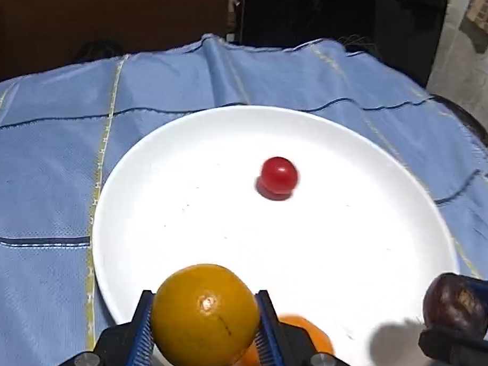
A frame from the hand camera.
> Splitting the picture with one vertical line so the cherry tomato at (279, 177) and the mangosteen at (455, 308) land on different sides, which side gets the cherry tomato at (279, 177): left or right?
left
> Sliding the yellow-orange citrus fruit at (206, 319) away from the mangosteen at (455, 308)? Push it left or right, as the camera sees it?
left
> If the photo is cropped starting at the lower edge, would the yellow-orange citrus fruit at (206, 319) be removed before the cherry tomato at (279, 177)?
yes
